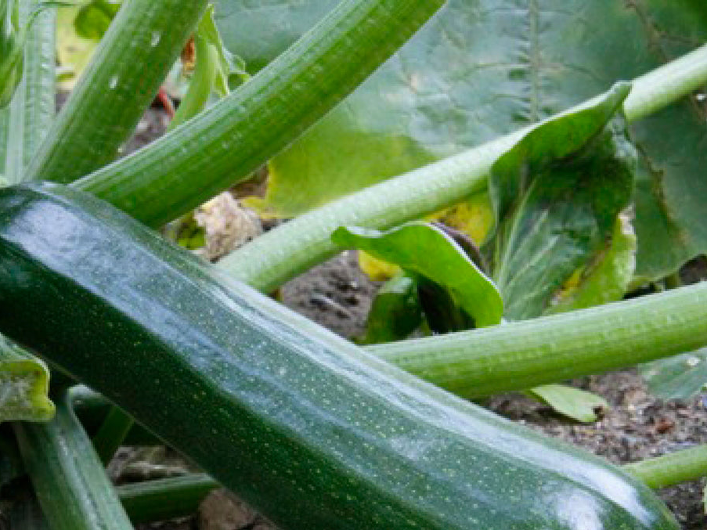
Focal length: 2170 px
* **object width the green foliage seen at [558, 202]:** 2.2 in.
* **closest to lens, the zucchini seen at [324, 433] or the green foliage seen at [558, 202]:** The zucchini.
